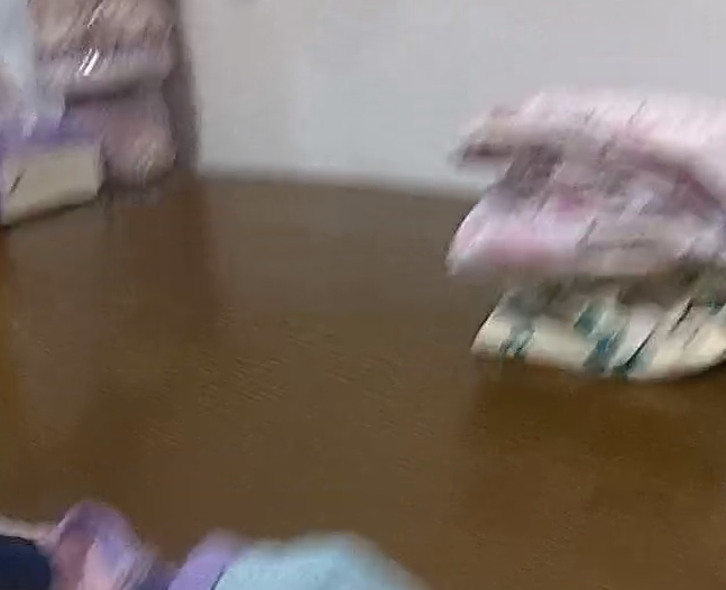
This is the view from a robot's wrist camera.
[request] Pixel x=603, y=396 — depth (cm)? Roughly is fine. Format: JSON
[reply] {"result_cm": 34}
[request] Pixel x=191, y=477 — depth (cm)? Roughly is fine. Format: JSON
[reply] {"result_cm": 29}
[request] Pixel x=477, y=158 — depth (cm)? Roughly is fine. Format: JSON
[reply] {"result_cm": 37}
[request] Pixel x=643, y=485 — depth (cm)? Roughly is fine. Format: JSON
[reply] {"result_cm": 27}
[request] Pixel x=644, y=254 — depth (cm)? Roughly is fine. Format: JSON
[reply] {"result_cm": 34}
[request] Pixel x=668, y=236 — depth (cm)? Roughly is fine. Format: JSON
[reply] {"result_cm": 33}
